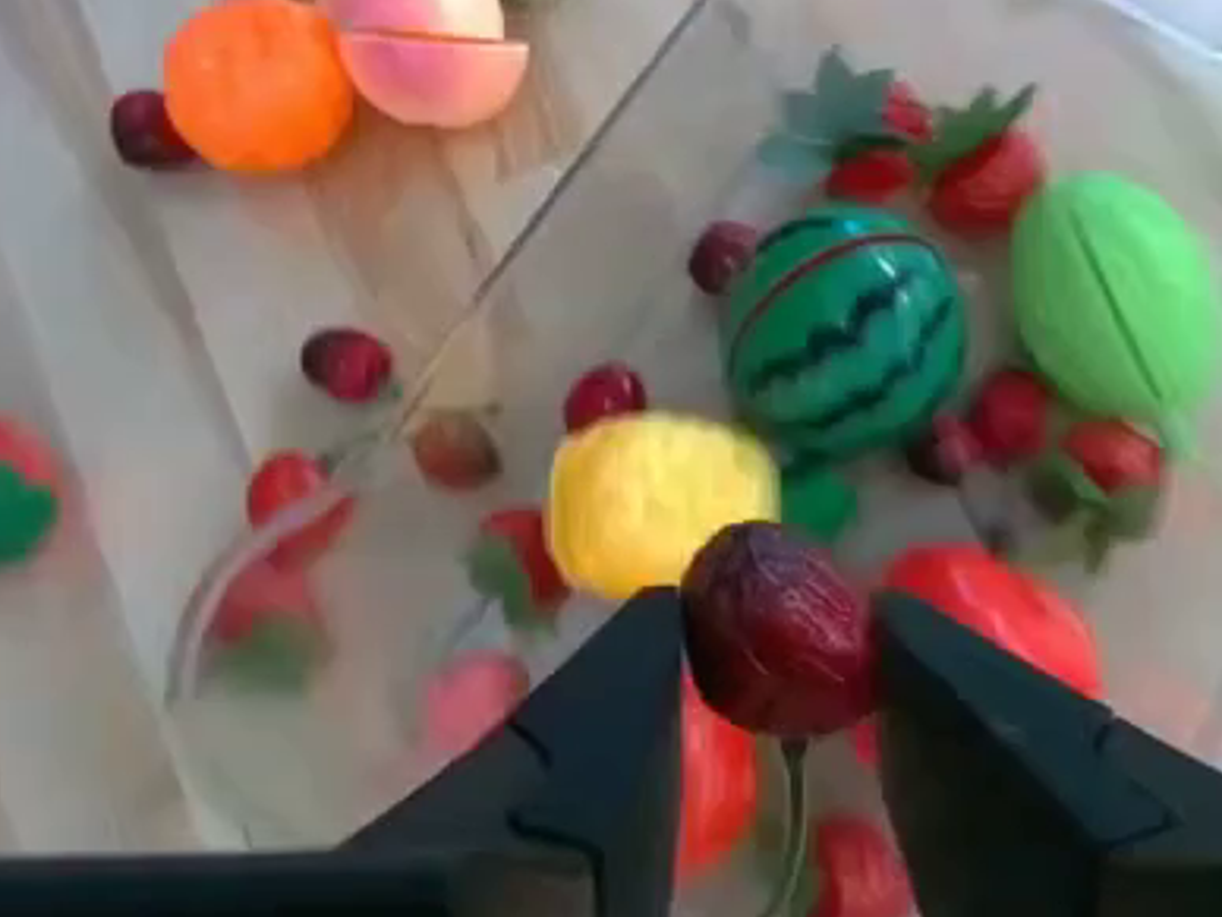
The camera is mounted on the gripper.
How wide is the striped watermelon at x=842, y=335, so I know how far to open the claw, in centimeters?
5.8 cm

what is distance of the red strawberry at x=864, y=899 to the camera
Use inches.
9.1 in

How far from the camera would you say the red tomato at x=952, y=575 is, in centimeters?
23.2 cm

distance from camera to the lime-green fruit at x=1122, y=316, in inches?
10.0 in

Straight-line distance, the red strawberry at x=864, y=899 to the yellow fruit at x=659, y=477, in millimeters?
106 mm

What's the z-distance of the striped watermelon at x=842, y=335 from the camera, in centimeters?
23.4 cm

